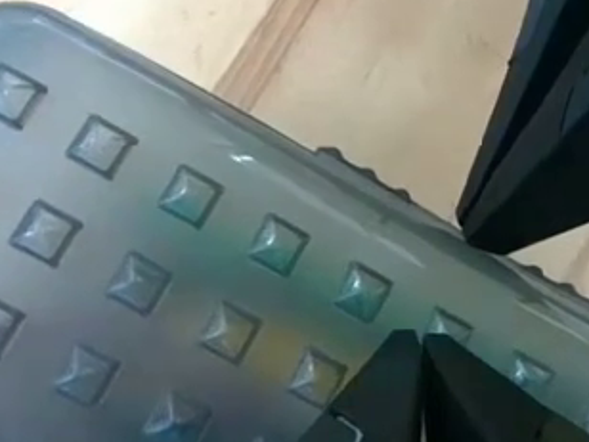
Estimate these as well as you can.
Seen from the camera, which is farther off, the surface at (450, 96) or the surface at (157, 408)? surface at (450, 96)
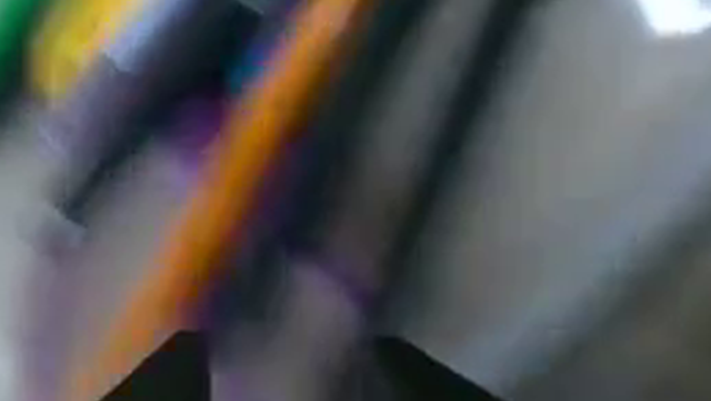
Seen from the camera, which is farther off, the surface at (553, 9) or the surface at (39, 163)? surface at (39, 163)
